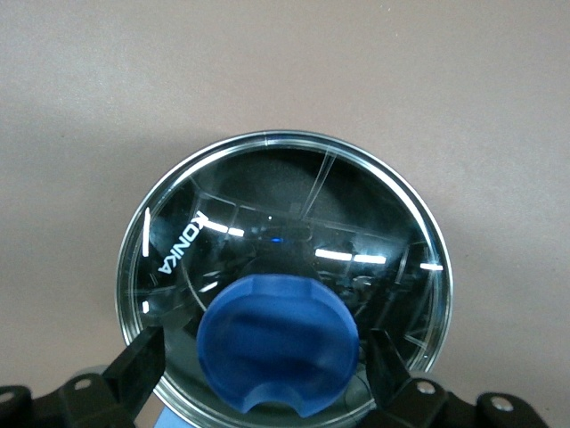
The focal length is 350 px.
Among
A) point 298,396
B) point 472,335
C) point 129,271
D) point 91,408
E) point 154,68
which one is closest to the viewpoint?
point 91,408

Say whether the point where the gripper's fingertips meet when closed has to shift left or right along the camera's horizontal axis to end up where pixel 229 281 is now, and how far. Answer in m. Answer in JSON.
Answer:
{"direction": "left", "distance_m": 0.022}

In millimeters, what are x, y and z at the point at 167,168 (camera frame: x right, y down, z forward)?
(-87, -36, 251)

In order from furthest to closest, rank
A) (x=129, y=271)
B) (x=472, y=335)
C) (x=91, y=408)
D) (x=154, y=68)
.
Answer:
(x=472, y=335)
(x=154, y=68)
(x=129, y=271)
(x=91, y=408)

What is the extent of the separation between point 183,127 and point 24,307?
0.190m

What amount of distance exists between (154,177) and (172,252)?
93 millimetres

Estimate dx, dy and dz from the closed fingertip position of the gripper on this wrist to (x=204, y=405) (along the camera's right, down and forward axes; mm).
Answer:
(-37, 43, 29)

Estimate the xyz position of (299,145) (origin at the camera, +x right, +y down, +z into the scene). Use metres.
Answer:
(0.006, -0.035, 0.168)

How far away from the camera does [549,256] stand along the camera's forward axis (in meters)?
0.259

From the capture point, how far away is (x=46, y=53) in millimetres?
239

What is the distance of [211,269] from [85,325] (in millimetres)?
155

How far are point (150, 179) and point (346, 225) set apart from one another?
0.489 feet

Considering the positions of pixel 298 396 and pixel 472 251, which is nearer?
pixel 298 396

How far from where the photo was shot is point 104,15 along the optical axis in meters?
0.235

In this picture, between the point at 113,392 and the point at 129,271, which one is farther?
the point at 129,271

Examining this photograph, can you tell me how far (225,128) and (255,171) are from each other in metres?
0.077

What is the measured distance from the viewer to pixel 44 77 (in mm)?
242

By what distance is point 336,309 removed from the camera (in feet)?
0.419

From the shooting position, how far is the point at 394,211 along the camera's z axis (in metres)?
0.181

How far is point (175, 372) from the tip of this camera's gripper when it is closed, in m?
0.063

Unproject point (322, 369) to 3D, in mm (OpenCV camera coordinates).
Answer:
(13, 58, 131)

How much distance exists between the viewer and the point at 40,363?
27.5cm

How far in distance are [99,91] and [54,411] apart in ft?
0.707

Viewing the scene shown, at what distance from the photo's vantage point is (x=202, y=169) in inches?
6.73

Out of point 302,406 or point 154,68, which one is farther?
point 154,68

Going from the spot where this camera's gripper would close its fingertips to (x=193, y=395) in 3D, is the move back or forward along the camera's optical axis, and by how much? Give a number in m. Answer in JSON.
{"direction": "forward", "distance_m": 0.029}

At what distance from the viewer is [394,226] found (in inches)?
7.17
